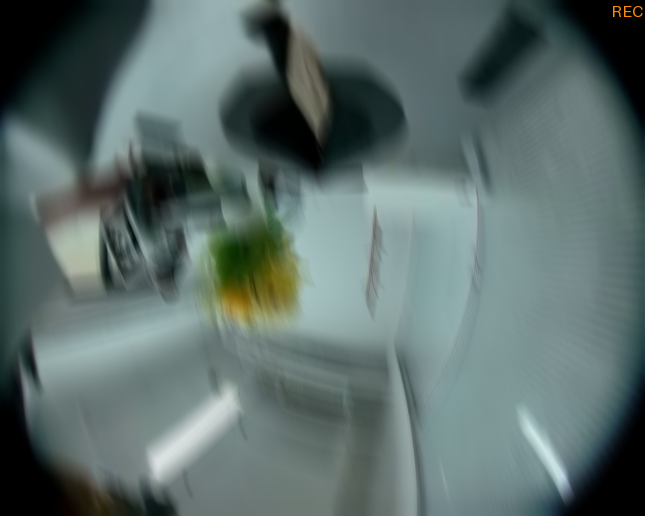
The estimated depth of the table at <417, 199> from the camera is 81 cm.
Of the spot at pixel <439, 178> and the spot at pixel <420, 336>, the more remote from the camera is the spot at pixel <420, 336>.
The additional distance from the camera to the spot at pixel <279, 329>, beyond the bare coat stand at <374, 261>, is 96 cm.
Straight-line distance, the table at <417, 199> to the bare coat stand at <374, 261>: 97 cm.
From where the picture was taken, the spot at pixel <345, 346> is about 235 cm away.
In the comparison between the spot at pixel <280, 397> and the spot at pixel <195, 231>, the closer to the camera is the spot at pixel <280, 397>.
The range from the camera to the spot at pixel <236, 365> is 214 cm.
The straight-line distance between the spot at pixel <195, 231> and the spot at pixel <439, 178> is 308 cm.
